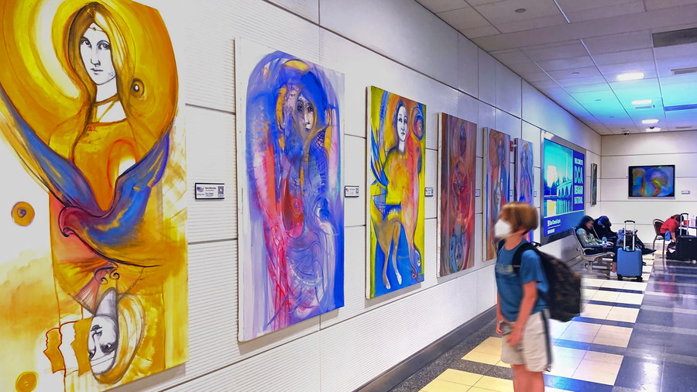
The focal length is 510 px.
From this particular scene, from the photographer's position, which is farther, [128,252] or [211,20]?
[211,20]

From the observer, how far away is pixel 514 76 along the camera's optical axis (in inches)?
324

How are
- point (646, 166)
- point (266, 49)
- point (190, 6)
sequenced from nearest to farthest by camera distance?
point (190, 6), point (266, 49), point (646, 166)

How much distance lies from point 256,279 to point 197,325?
0.47 m

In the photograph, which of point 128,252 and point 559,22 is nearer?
point 128,252

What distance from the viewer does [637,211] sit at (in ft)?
59.0

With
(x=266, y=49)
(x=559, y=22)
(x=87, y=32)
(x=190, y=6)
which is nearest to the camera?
(x=87, y=32)

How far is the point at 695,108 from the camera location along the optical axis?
12.2 m

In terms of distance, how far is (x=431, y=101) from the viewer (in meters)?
5.36

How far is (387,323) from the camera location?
14.9 feet

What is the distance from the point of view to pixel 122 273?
2271 millimetres

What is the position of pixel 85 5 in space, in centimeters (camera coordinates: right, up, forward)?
(-108, 79, 211)

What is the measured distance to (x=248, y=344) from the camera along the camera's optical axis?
3037mm

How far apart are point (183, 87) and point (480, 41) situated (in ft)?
15.7

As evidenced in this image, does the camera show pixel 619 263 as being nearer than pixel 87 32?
No

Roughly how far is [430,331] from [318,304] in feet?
7.24

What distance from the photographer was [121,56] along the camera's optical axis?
7.42 ft

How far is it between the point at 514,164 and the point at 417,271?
388cm

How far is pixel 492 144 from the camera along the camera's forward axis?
705 centimetres

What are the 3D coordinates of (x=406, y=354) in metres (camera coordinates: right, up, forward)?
(0.56, -1.51, 4.88)

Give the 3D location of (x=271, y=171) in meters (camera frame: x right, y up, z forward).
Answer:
(-0.47, 0.15, 3.14)

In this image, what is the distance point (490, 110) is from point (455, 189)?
6.04 feet

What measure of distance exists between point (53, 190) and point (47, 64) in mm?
488
